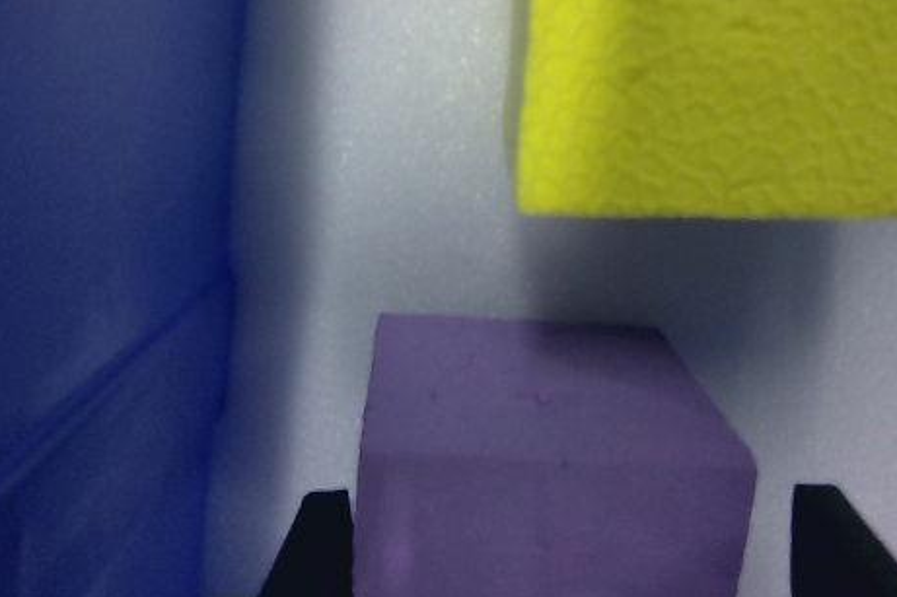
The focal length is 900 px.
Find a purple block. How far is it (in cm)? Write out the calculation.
Location: (549, 481)
Edges: (355, 489), (751, 503)
Size in pixels = √((751 − 355)² + (503 − 489)²) = 396 px
Physical size ≈ 5.8 cm
Depth = focal length × physical size / size in pixels = 900 × 5.8 / 396 = 13.2 cm
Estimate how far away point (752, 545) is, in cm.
20.0
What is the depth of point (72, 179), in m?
0.120
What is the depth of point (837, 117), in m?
0.119
